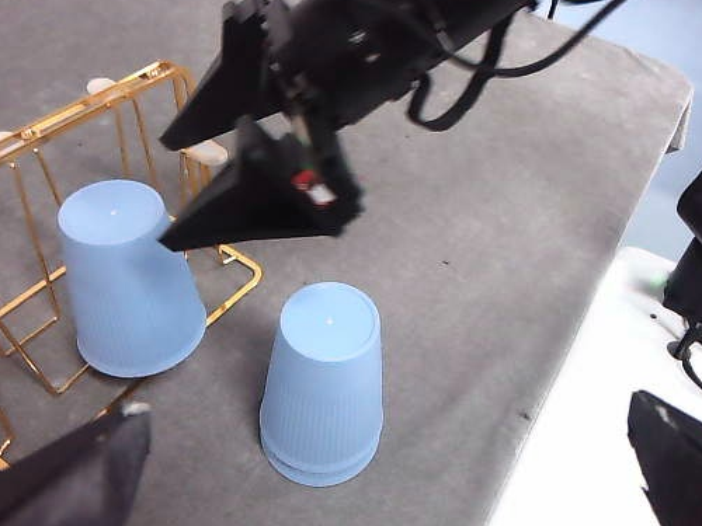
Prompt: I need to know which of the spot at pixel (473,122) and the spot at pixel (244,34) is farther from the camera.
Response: spot at pixel (473,122)

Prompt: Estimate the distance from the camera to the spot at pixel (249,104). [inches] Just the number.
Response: 14.2

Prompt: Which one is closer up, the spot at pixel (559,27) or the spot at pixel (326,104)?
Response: spot at pixel (326,104)

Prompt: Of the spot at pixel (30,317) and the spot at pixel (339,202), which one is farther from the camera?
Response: spot at pixel (30,317)

